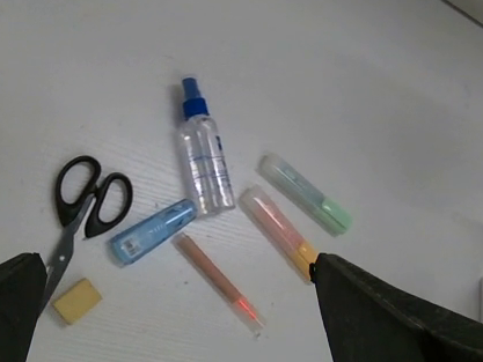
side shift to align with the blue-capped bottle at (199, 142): Right 0.4in
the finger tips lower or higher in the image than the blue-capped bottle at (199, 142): Lower
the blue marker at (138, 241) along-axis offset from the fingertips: 5.4in
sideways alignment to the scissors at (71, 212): Left 3.7in
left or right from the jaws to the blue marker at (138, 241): Left
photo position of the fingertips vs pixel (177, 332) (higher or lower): Higher
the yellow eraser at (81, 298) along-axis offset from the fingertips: 3.5in
